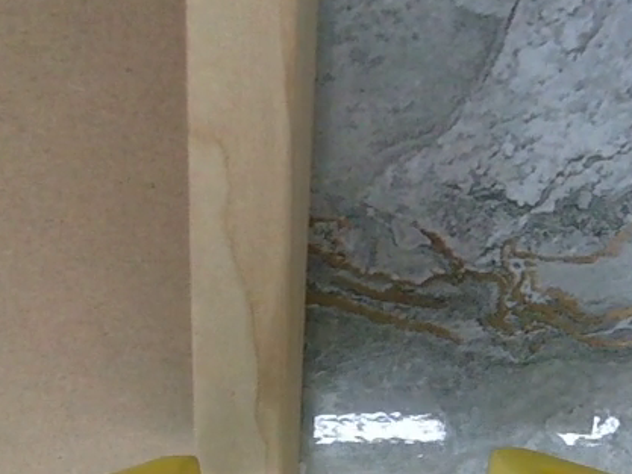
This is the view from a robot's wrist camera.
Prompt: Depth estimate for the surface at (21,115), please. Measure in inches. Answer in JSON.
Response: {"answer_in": 4.0}

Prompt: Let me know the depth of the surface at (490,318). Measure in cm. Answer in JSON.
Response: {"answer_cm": 9.8}

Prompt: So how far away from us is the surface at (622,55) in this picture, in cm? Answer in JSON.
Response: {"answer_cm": 8.4}

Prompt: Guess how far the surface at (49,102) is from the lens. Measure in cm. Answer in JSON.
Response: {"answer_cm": 10.0}

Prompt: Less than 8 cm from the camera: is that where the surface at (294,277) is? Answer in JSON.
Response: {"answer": false}

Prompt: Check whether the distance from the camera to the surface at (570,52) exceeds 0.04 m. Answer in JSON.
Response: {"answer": true}

